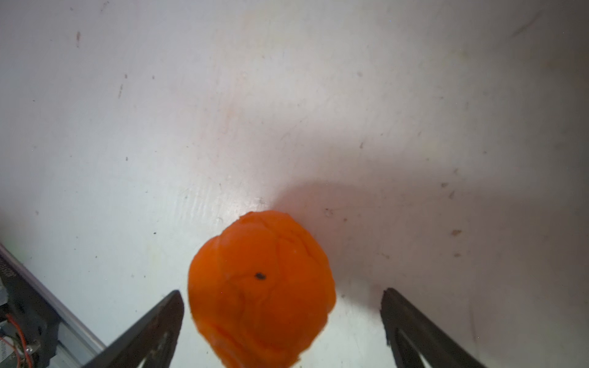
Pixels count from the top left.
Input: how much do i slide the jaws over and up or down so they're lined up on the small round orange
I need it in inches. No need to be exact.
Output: Left by 0 inches and up by 1 inch
